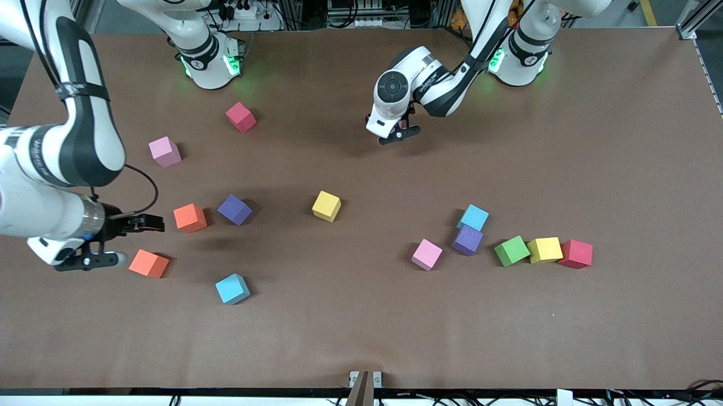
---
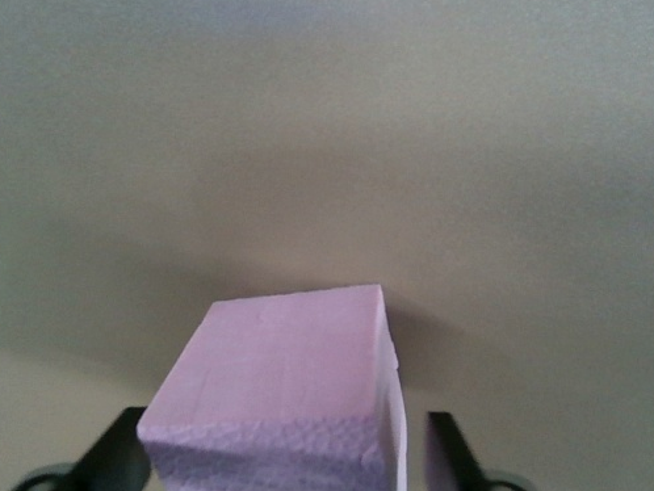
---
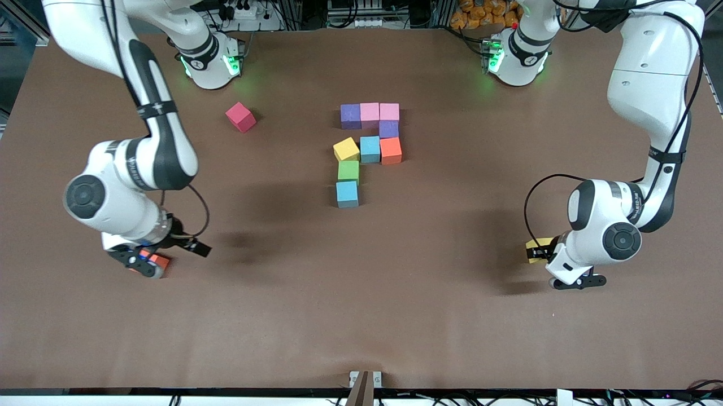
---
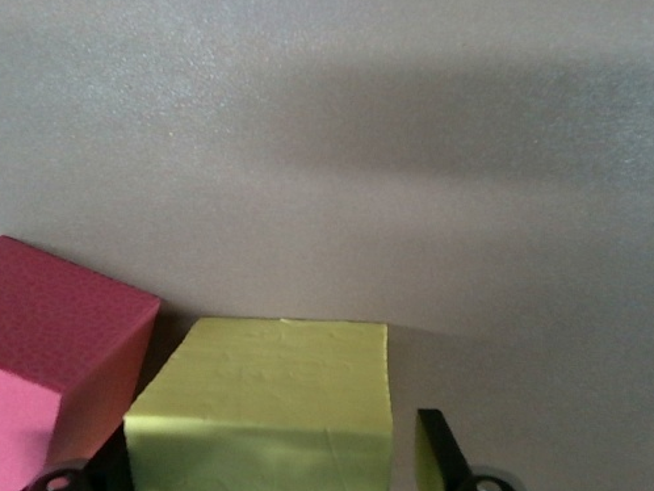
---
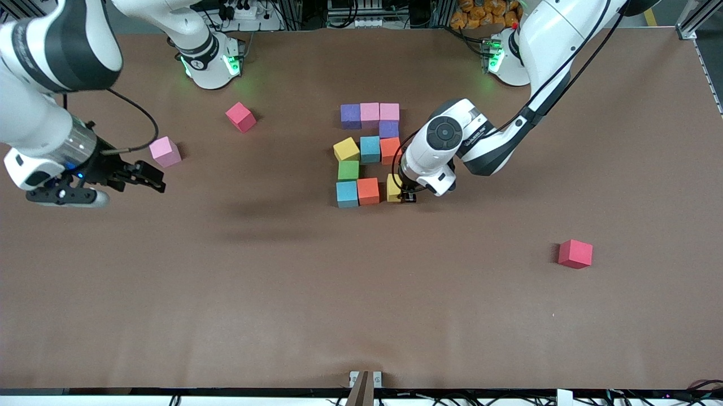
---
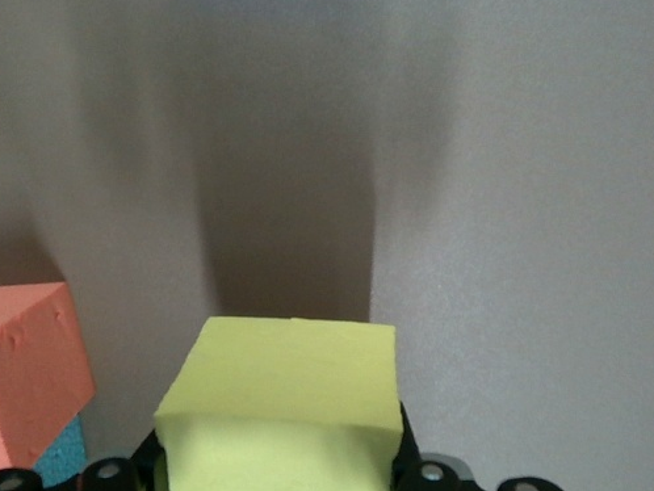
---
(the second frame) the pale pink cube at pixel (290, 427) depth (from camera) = 112 millimetres
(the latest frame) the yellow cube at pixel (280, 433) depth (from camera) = 122 millimetres
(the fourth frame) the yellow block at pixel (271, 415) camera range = 120 millimetres
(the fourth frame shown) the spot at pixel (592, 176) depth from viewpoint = 153 millimetres
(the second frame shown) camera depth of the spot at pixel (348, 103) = 139 millimetres
